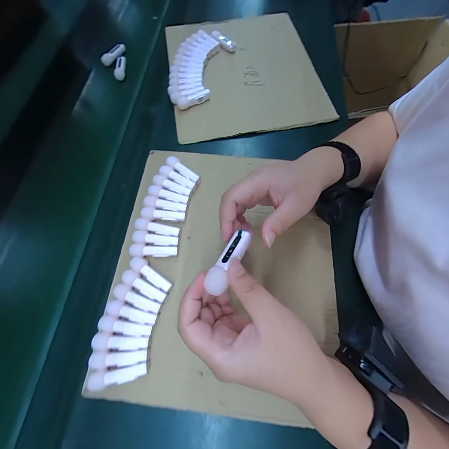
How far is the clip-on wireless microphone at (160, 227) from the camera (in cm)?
30.4
